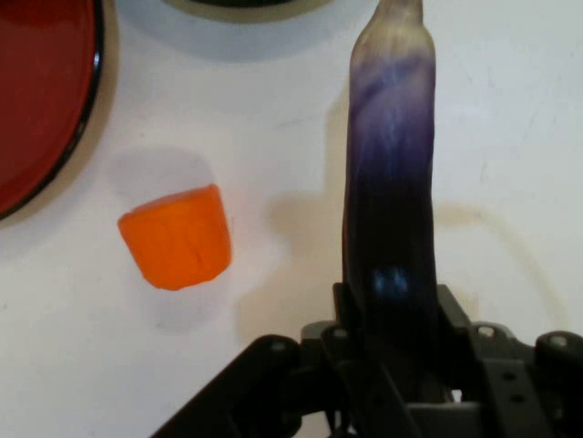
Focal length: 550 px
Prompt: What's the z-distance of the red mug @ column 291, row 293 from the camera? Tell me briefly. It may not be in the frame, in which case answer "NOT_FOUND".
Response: NOT_FOUND

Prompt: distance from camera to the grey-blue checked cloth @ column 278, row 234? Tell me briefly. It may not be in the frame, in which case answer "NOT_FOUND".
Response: NOT_FOUND

Prompt: Estimate the true distance between the purple eggplant @ column 391, row 182 and pixel column 424, row 229. Tell me briefly. It may not be in the frame, in which case answer "NOT_FOUND".
Response: Roughly 1.6 centimetres in a straight line.

Prompt: is pixel column 88, row 346 more distant from the lens than pixel column 529, row 56
Reply YES or NO.
Response: YES

Prompt: Give the depth of the red plate @ column 36, row 90 relative to the camera. Tell me briefly. It may not be in the frame, in which case answer "NOT_FOUND".
Response: Roughly 34.8 centimetres from the viewpoint.

